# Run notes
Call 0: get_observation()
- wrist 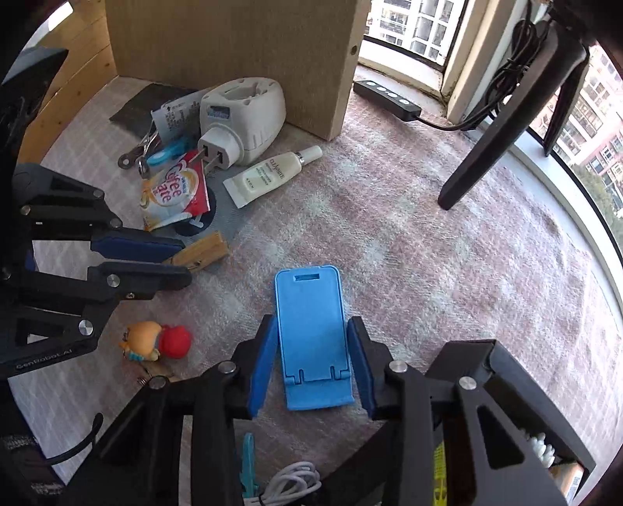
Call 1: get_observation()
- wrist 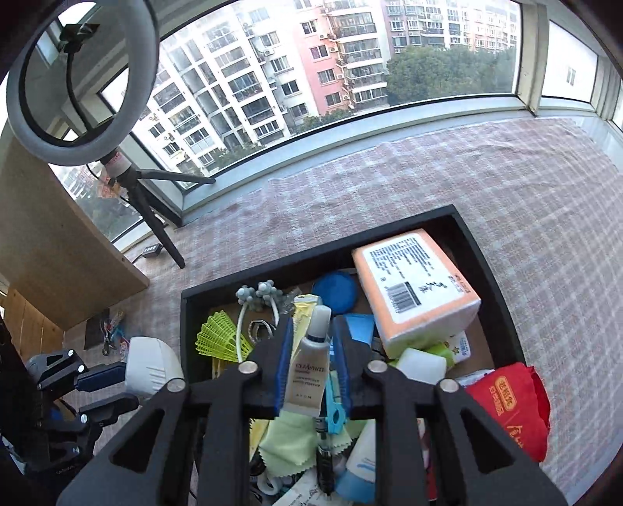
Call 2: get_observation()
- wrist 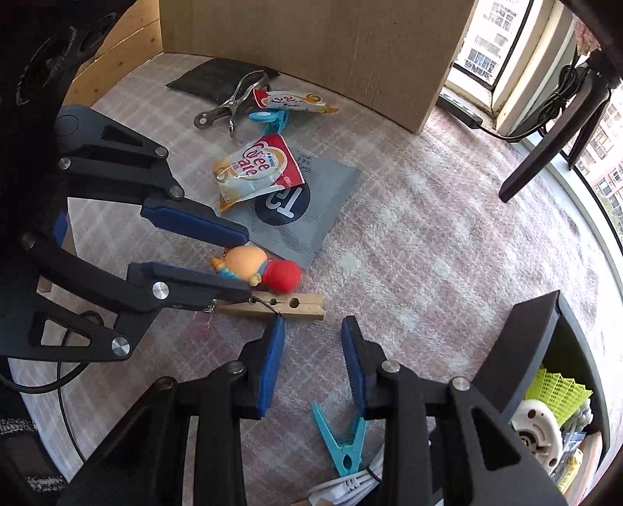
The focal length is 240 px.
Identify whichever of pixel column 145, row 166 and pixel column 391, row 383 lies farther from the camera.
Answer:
Pixel column 145, row 166, it's more distant.
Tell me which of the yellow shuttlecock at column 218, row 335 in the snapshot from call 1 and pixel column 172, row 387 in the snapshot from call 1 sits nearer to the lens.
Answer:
Pixel column 172, row 387 in the snapshot from call 1, I think.
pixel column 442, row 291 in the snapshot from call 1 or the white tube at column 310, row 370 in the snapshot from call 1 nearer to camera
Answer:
The white tube at column 310, row 370 in the snapshot from call 1, by the look of it.
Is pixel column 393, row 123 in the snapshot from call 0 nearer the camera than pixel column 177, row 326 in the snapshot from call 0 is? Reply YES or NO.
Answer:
NO
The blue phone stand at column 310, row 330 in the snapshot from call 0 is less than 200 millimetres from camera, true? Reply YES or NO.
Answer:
YES
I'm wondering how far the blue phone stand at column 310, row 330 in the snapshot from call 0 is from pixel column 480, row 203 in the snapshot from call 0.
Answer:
They're about 157 millimetres apart.
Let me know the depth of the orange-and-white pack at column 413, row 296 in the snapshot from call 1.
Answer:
It's about 180 millimetres away.
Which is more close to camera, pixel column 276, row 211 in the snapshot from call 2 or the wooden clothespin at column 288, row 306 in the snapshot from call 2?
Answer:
The wooden clothespin at column 288, row 306 in the snapshot from call 2 is nearer.
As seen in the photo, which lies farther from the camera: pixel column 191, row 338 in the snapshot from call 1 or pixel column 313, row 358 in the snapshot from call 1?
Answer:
Probably pixel column 191, row 338 in the snapshot from call 1.
